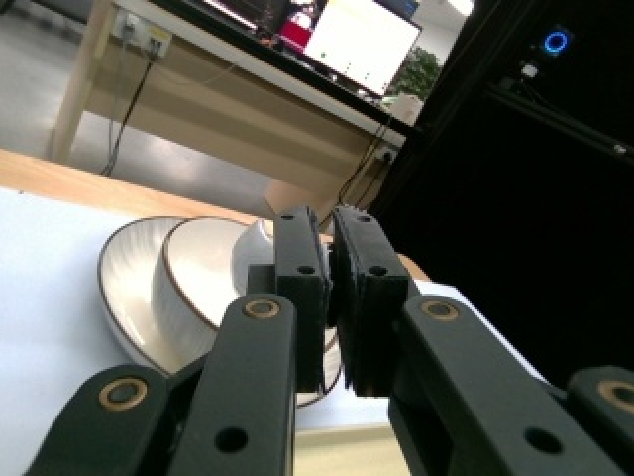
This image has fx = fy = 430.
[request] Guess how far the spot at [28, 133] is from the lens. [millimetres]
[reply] It's 1655 mm away.
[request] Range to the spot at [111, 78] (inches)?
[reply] It's about 51.6 in away.
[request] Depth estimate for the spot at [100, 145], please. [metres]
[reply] Maybe 1.773 m.
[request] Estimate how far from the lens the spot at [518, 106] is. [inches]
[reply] About 55.9 in.
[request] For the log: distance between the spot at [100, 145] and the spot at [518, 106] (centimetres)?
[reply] Close to 160.8 cm.
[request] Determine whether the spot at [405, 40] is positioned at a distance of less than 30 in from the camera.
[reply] no
